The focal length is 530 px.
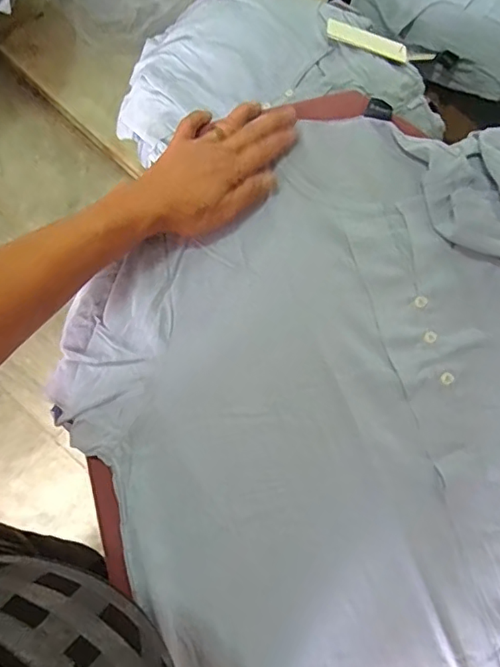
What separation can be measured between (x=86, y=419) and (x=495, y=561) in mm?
336

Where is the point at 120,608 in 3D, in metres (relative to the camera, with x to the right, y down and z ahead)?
(-0.059, 0.124, 0.240)

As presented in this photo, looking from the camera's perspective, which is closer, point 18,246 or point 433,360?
point 18,246

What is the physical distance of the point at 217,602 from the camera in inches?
15.46

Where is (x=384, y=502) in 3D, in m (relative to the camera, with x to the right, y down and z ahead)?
(0.105, 0.132, 0.415)

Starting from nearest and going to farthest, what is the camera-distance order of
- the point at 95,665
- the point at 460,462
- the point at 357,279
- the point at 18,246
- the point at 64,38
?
the point at 95,665
the point at 18,246
the point at 460,462
the point at 357,279
the point at 64,38

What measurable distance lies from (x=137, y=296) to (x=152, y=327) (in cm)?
3.2

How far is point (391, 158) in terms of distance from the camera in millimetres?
488

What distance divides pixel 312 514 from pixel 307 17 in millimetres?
697

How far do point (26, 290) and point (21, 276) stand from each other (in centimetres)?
1.1

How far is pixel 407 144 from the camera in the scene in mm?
496

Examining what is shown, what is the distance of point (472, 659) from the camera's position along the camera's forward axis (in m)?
0.388

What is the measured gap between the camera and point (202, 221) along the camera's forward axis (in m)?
0.450

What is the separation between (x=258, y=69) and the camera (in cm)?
72.8

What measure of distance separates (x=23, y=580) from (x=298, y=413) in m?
0.255

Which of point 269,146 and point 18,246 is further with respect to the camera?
point 269,146

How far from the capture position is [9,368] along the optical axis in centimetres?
123.7

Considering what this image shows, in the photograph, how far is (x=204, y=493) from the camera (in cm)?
41.5

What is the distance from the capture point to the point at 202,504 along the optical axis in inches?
16.24

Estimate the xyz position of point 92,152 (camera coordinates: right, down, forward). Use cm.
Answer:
(-42.5, -48.6, 142.7)

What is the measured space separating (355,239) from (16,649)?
0.392 m

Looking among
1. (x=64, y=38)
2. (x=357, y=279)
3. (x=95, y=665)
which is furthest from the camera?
(x=64, y=38)

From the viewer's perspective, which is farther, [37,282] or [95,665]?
[37,282]
